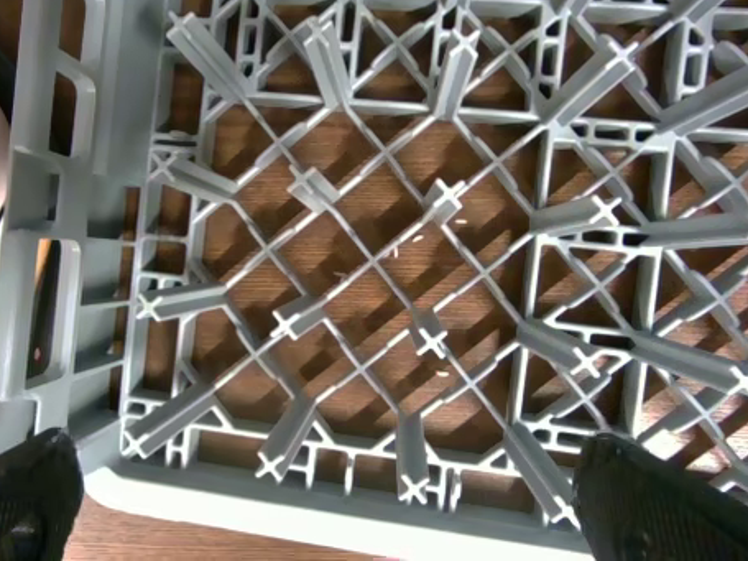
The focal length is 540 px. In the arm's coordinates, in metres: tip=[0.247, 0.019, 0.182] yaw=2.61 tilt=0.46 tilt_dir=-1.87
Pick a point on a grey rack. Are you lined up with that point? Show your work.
Grey rack: at (350, 298)
Spot straight below the gripper: (371, 335)
Gap right in the image: about -0.010 m
Gap up in the image: about 0.019 m
Image right, in the arm's axes = (cos(yaw), sin(yaw)) = (cos(2.61), sin(2.61)) = (-0.862, 0.507)
Image up, in the arm's axes = (-sin(yaw), cos(yaw)) = (-0.507, -0.862)
Move = gap right * image right + gap up * image up = -0.010 * (-0.862, 0.507) + 0.019 * (-0.507, -0.862) = (-0.001, -0.021) m
New position = tip + move = (0.247, 0.019) + (-0.001, -0.021) = (0.246, -0.002) m
Distance to move = sqrt((-0.001)^2 + (-0.021)^2) = 0.021 m
Lined up (within 0.02 m)? 0.021 >= 0.02, so no
